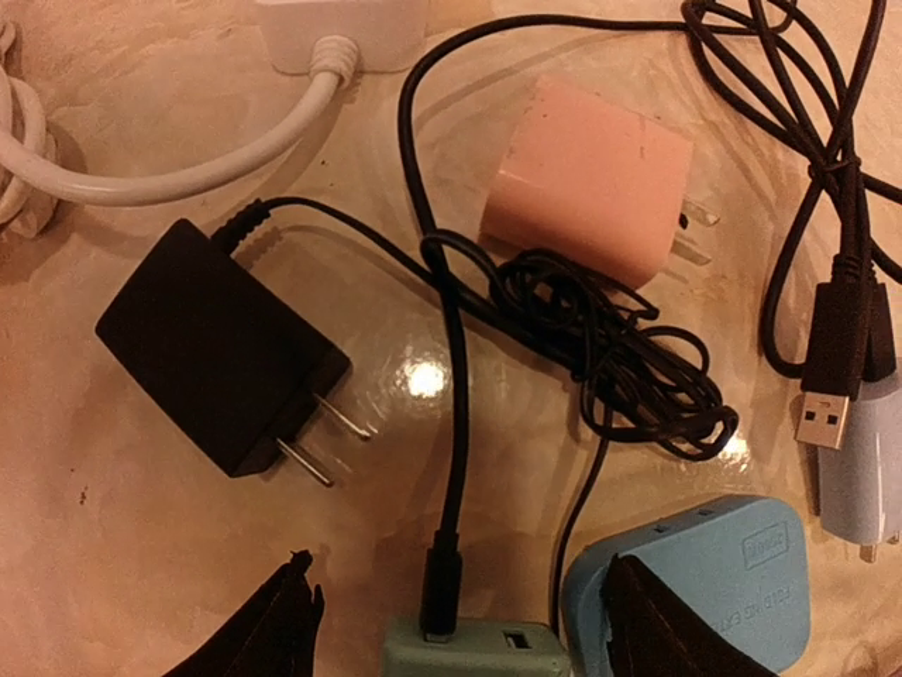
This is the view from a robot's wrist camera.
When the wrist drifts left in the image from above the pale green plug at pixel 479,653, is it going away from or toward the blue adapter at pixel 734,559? away from
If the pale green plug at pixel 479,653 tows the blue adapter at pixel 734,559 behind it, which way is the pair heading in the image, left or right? left
